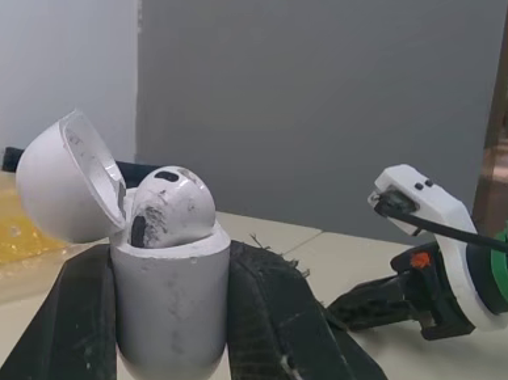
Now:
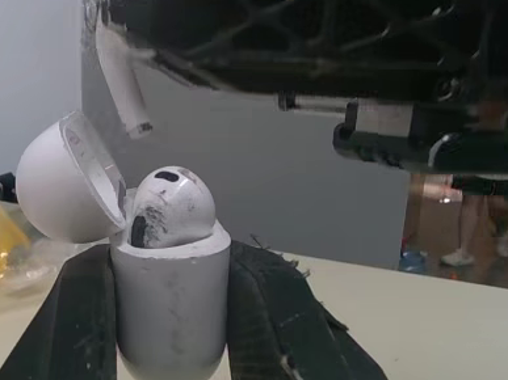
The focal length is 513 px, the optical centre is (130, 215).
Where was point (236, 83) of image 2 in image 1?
moved
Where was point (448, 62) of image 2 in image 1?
moved
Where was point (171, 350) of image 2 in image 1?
moved
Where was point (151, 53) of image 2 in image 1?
moved
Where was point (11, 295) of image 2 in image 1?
hidden
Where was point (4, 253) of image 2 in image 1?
hidden
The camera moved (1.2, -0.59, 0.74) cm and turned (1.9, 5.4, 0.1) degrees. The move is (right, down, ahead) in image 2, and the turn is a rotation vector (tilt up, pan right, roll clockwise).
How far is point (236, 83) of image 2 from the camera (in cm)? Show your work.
Match in image 1: it moved, so can't triangulate
Depth ~ 8.7 cm
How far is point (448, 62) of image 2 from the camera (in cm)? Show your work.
Match in image 1: it moved, so can't triangulate
Depth ~ 9.1 cm
